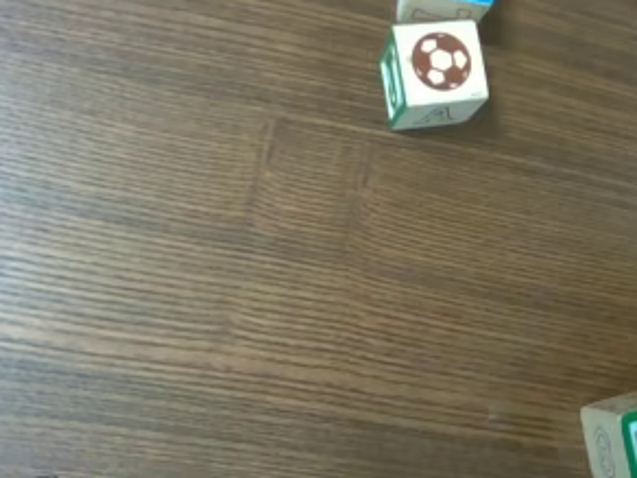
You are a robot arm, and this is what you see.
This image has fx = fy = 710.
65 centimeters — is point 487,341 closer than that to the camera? yes
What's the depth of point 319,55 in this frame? 27.4 centimeters
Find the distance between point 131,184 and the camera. 26.0 centimeters
